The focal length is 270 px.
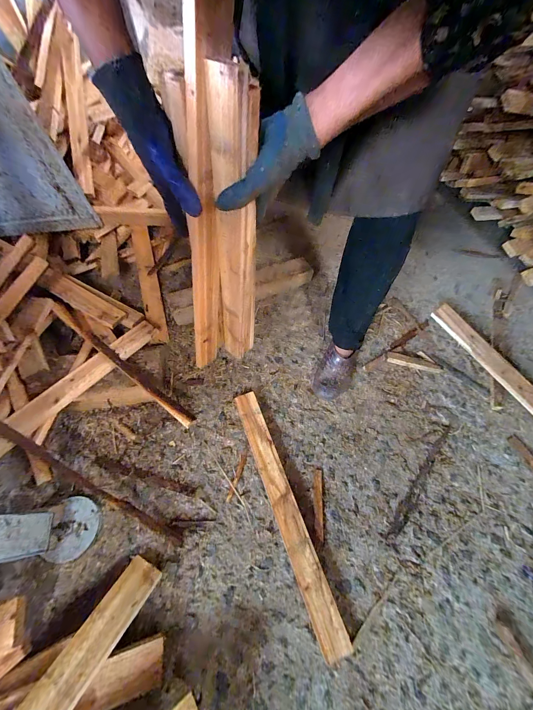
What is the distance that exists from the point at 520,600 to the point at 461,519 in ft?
0.48

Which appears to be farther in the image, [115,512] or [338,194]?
[115,512]

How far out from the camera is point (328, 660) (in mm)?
442

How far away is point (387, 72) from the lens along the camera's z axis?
0.839 feet

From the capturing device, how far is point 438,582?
520 millimetres

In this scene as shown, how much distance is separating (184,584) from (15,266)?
0.74 m

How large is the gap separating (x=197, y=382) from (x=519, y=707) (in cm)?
81.8

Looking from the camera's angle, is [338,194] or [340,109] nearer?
[340,109]

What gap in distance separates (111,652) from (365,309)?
76.4 cm

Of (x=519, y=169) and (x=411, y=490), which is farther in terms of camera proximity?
(x=519, y=169)

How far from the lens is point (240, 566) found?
1.700 ft

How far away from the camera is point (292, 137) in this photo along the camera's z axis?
0.31 meters

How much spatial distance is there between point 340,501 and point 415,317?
57.7cm

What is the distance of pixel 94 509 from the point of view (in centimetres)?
54.7

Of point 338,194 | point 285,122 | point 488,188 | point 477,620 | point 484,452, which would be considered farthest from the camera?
point 488,188

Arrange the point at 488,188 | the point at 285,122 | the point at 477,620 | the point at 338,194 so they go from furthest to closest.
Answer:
the point at 488,188 → the point at 477,620 → the point at 338,194 → the point at 285,122

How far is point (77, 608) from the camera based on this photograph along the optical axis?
1.575 ft

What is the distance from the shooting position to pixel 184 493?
0.57 meters

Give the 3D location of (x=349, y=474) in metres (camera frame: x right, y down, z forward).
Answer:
(0.191, 0.275, 0.613)

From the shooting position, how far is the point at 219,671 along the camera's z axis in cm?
44.5

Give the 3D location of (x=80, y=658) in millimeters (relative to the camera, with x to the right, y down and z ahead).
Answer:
(-278, 453, 397)

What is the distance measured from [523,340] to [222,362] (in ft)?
2.85

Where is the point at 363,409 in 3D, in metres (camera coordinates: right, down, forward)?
(0.251, 0.142, 0.689)
